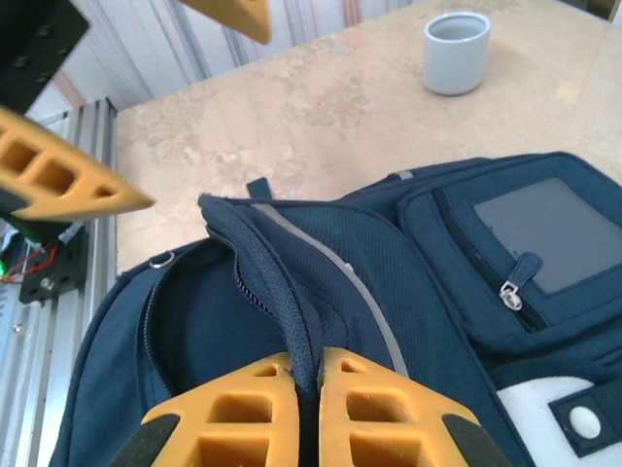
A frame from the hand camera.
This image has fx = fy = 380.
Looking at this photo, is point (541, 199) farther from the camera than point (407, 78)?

no

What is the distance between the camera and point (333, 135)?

The depth is 48.2 centimetres.

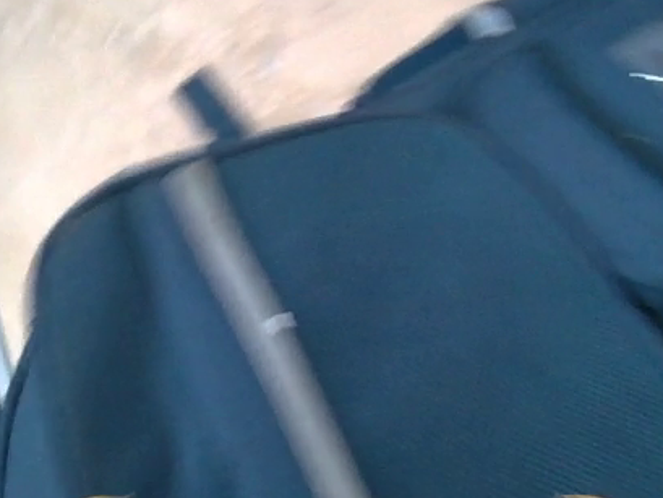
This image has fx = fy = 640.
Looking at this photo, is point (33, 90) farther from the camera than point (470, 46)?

yes

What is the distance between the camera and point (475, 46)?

The depth is 26.9 centimetres.

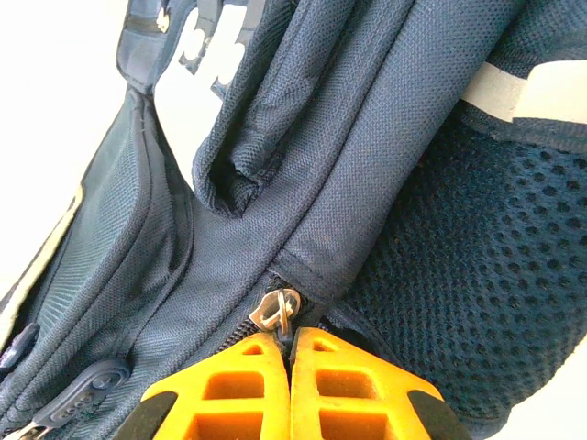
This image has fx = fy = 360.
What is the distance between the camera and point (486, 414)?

The depth is 9.2 centimetres.

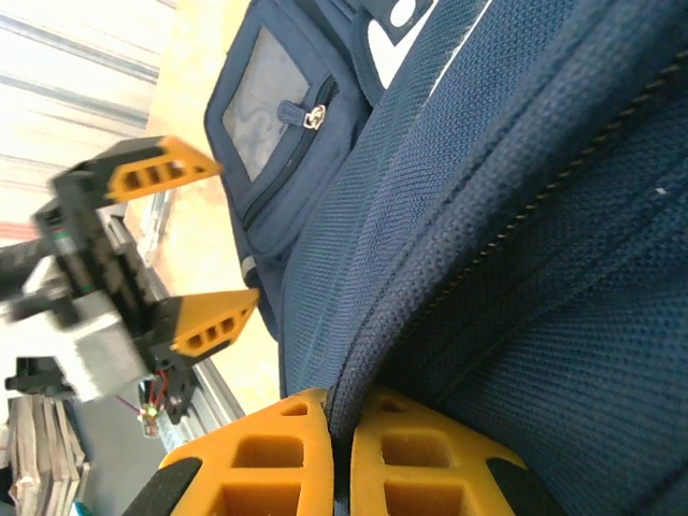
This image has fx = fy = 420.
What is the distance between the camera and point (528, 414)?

The depth is 6.5 centimetres.

